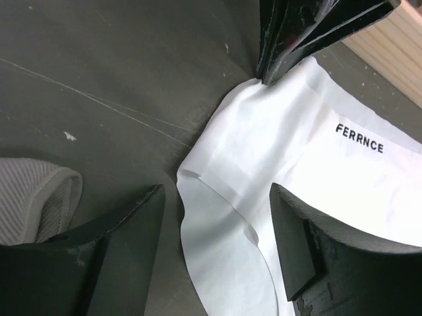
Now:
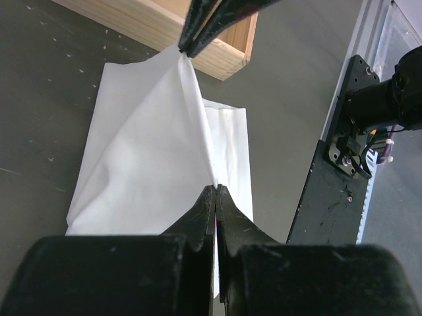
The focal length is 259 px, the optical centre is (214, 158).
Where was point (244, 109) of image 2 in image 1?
out of view
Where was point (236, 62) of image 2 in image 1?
out of view
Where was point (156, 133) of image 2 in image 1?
out of view
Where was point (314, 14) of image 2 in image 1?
out of view
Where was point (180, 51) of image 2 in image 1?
moved
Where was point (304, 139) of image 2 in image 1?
out of view
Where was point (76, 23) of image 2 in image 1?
[346, 57]
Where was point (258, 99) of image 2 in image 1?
out of view
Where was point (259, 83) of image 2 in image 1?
out of view
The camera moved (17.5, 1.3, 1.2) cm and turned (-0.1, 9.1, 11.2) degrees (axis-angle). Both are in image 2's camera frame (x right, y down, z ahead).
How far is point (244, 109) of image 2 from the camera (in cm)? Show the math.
Same point in image 1: out of view, so can't triangulate
Estimated depth ≈ 29.1 cm
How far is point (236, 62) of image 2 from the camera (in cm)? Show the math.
Same point in image 1: out of view, so can't triangulate
Estimated depth ≈ 24.6 cm
